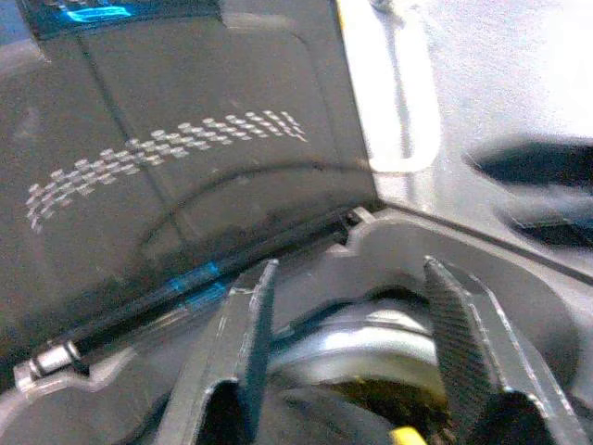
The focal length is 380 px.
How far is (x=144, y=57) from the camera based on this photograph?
306mm

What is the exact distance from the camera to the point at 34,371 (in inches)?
11.93

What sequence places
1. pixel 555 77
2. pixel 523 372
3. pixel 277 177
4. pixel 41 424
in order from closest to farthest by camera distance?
pixel 523 372 < pixel 41 424 < pixel 277 177 < pixel 555 77

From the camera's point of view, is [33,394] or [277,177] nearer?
[33,394]

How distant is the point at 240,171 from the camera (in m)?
0.379

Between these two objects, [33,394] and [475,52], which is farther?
[475,52]

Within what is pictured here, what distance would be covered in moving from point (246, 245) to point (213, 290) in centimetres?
6.1

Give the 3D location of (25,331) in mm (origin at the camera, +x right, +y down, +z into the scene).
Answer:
(-224, 90, 307)

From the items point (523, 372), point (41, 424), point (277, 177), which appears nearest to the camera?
point (523, 372)

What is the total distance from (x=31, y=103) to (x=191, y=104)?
11.9 centimetres

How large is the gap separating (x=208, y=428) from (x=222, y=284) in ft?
1.044

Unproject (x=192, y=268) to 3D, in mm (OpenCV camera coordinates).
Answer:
(-106, 46, 376)

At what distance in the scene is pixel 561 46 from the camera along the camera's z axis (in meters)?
0.541

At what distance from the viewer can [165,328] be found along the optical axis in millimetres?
349

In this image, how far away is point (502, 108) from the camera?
2.091 ft

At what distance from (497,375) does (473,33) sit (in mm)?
711

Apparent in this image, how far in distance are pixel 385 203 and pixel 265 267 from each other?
0.377 metres

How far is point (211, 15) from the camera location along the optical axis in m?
0.328

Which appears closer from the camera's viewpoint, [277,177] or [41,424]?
[41,424]

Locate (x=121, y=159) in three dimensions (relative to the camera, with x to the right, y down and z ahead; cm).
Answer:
(-14.9, -5.2, 31.6)

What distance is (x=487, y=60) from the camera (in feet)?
2.063

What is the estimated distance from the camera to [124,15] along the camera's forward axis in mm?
289

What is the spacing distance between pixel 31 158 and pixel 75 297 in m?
0.120
